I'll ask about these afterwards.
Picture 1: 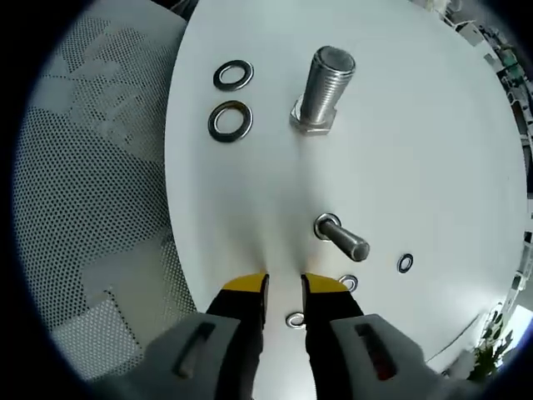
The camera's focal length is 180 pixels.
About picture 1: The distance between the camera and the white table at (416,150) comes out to 120 mm.
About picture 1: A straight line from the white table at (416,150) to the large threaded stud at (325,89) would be 116 mm long.
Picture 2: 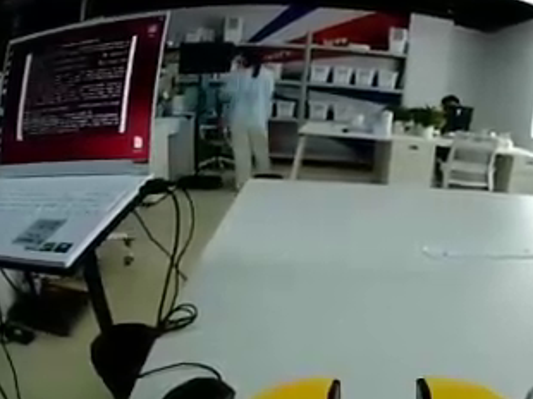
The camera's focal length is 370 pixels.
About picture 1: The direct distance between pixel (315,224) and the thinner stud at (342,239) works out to 47 mm.
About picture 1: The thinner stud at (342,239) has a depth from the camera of 74 mm.
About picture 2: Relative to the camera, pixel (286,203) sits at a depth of 1036 mm.
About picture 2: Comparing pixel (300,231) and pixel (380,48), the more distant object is pixel (380,48).
